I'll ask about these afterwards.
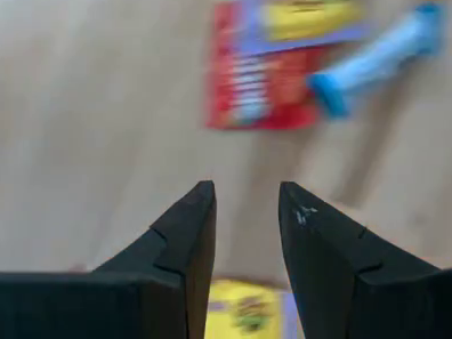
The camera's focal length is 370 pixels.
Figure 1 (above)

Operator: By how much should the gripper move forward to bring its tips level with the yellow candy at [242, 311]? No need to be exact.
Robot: About 93 mm.
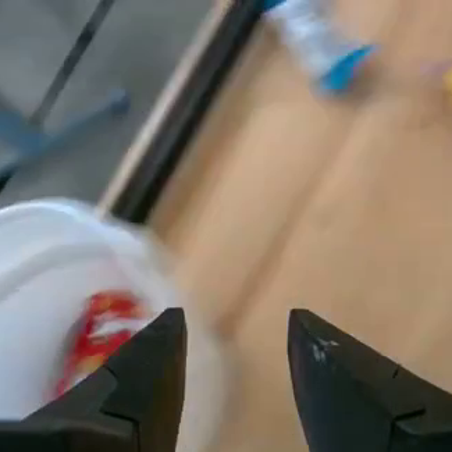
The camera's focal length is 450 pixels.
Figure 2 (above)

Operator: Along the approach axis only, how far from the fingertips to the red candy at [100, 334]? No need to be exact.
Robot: About 132 mm.
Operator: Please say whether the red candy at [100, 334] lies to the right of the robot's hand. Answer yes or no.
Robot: No.
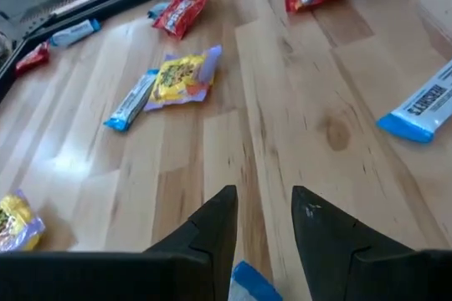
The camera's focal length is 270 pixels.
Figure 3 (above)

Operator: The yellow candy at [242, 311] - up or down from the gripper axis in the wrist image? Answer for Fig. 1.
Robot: Down.
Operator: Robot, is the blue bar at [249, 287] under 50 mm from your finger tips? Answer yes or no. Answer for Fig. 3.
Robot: No.
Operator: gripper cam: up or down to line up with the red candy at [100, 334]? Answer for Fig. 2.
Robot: Down.
